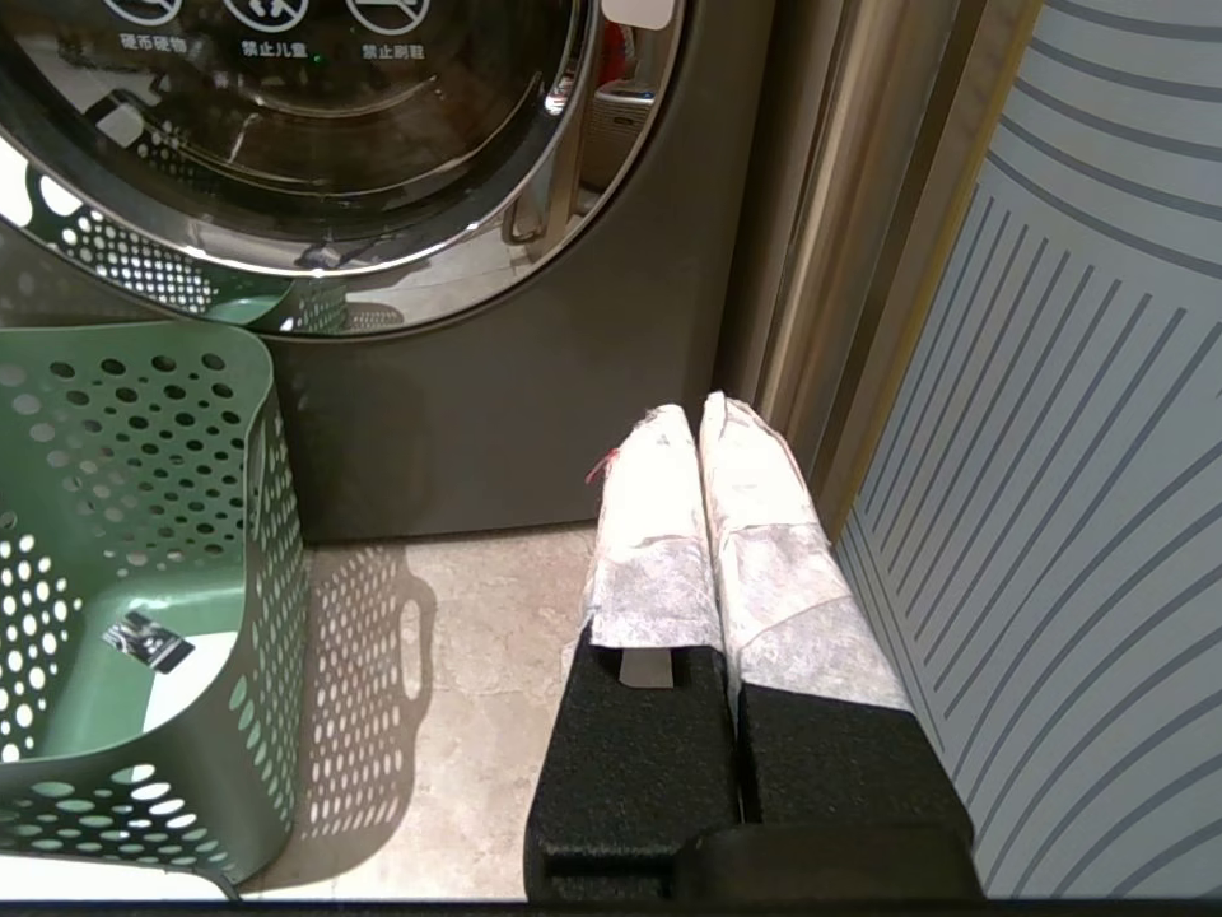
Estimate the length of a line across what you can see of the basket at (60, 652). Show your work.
Physical size ≈ 39.1 cm
Edge pixels: (60, 327), (60, 857)
Size in pixels = 857 − 327 = 530 px
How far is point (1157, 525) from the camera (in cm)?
23.8
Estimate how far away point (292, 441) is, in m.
0.77
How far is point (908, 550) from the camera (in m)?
0.35
